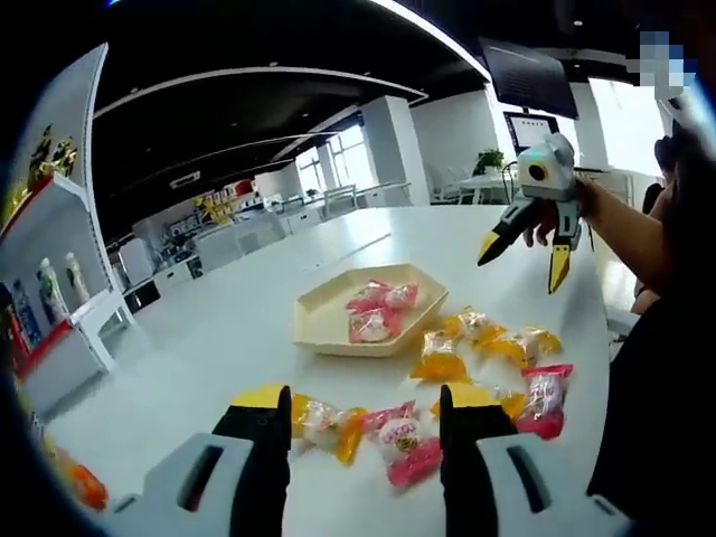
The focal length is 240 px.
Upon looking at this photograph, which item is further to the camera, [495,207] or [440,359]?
[495,207]

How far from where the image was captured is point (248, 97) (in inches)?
93.02

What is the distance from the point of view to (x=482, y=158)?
2384mm

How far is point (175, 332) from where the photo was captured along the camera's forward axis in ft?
1.283

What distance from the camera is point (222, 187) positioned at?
491.4cm

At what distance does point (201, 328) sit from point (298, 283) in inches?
9.33

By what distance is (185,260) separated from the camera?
70.10 inches

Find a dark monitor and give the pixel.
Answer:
[527,76]

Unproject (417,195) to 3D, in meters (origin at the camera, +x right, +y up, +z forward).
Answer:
(0.923, 1.363, 3.908)

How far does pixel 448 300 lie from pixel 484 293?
2.19 inches

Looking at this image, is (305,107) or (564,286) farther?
(305,107)

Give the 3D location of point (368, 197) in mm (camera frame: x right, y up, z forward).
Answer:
(45, 977, 2946)

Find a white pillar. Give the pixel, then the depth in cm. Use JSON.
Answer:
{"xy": [392, 145], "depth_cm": 365.3}

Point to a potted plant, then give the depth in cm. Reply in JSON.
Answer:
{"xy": [489, 159], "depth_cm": 233.7}

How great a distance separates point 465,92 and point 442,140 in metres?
1.148

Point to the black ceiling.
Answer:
[279, 39]

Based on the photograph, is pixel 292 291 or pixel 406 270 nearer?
pixel 406 270

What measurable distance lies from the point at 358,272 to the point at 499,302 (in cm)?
23.2

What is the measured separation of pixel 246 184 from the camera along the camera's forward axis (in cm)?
525.2

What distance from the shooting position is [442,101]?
136.94 inches

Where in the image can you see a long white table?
(336,239)

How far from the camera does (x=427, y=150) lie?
4.063m
